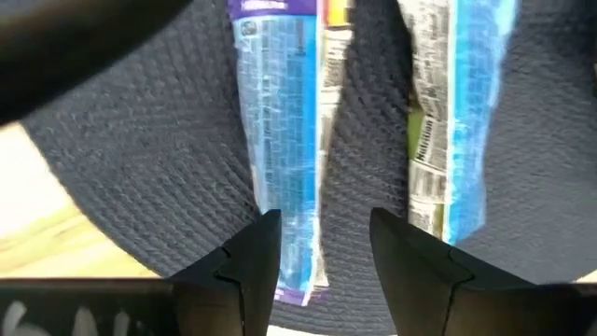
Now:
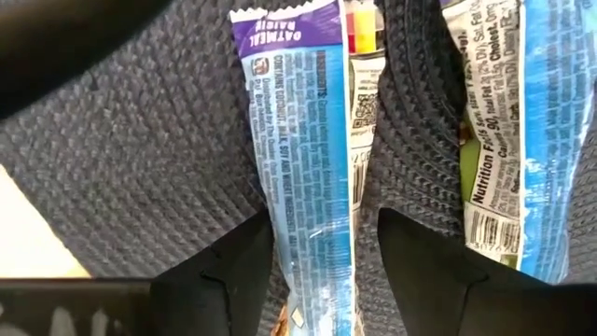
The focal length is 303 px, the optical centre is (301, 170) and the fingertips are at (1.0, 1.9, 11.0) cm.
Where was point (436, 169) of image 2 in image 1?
[389, 132]
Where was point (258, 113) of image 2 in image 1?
[245, 67]
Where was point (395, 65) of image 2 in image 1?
[360, 41]
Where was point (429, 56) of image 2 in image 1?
[387, 35]
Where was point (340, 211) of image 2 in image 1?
[309, 153]
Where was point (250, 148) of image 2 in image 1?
[236, 102]
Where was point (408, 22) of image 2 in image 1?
[371, 5]
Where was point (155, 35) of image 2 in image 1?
out of view
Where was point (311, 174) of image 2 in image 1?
[287, 120]
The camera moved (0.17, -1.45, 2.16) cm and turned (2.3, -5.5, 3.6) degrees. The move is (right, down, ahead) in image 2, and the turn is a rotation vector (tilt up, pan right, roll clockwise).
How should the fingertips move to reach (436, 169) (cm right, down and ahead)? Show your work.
Match in image 1: (389, 132)
Lens distortion: small
Corrected for the turn = (389, 132) rotated by (-2.3, 5.5, -3.6) degrees = (419, 137)
Parallax in y = 137 - 169 = -32 px
Pixels from centre = 137 - 170 = -33 px
Depth = (focal length * move down - pixels from centre * move ahead) / parallax = (303 * (-1.45) - (-33) * 2.16) / (-32) = (-439.35 - (-71.28)) / (-32) = -368.07 / (-32) = 11.5 cm
Right of the camera = (x - centre x) * depth / focal length = (436 - 301) * 11.5 / 303 = 5.1 cm
Down from the camera = (y - centre y) * depth / focal length = (169 - 170) * 11.5 / 303 = 0.0 cm
Offset = (right, down, depth) - fingertips = (5.1, 0.0, 11.5) - (1.0, 1.9, 11.0) = (4.1, -1.9, 0.5) cm
Would the fingertips close on that exact spot? maybe
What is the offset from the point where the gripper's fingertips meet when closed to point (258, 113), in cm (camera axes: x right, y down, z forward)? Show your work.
Match in image 1: (245, 67)
Lens distortion: small
Corrected for the turn = (245, 67) rotated by (-2.3, 5.5, -3.6) degrees = (269, 84)
Parallax in y = 84 - 113 = -29 px
Pixels from centre = 84 - 170 = -86 px
Depth = (focal length * move down - pixels from centre * move ahead) / parallax = (303 * (-1.45) - (-86) * 2.16) / (-29) = (-439.35 - (-185.76)) / (-29) = -253.59 / (-29) = 8.7 cm
Right of the camera = (x - centre x) * depth / focal length = (258 - 301) * 8.7 / 303 = -1.2 cm
Down from the camera = (y - centre y) * depth / focal length = (113 - 170) * 8.7 / 303 = -1.6 cm
Offset = (right, down, depth) - fingertips = (-1.2, -1.6, 8.7) - (1.0, 1.9, 11.0) = (-2.2, -3.5, -2.3) cm
Would the fingertips close on that exact spot? no
